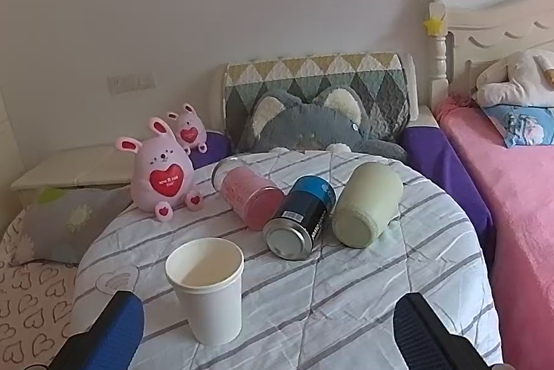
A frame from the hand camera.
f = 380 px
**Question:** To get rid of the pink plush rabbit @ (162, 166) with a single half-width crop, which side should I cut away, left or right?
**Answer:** Left.

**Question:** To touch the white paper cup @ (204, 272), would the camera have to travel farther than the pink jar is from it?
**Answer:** No.

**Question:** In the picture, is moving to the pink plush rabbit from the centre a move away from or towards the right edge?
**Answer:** Away from.

